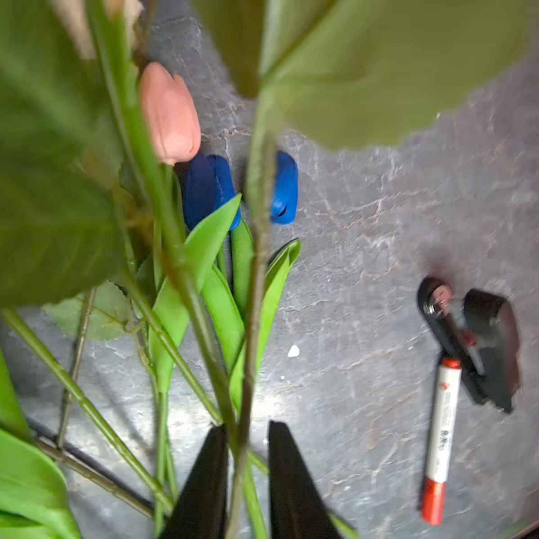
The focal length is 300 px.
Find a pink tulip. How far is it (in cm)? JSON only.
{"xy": [163, 92], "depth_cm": 15.2}
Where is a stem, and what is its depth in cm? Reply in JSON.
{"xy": [11, 317], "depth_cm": 14.0}
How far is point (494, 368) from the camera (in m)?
0.27
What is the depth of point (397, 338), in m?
0.27
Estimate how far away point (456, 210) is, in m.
0.30
